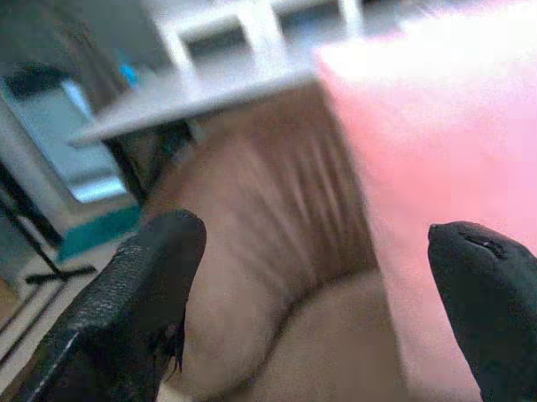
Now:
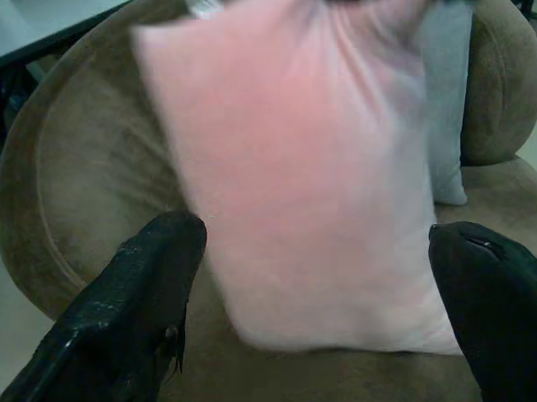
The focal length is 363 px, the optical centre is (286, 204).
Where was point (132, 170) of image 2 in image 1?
[254, 235]
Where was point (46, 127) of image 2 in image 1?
[194, 180]
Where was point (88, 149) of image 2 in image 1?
[222, 207]
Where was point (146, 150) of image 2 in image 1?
[272, 218]
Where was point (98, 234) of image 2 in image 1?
[210, 291]
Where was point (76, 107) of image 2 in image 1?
[223, 167]
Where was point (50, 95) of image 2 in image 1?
[204, 151]
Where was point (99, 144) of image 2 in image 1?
[233, 205]
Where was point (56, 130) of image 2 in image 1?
[201, 184]
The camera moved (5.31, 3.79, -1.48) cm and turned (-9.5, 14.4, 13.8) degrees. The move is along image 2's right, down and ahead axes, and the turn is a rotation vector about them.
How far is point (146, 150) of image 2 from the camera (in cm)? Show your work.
Same point in image 1: (272, 218)
Lens distortion: small
With the camera's turn undone = (272, 218) rotated by (9.5, -14.4, -13.8) degrees = (175, 172)
Parallax in x = 175 - 146 = 29 px
Pixels from centre = 175 - 286 = -111 px
Depth = (focal length * move right - pixels from centre * move ahead) / parallax = (363 * 5.31 - (-111) * (-1.48)) / 29 = (1927.53 - 164.28) / 29 = 1763.25 / 29 = 60.8 cm
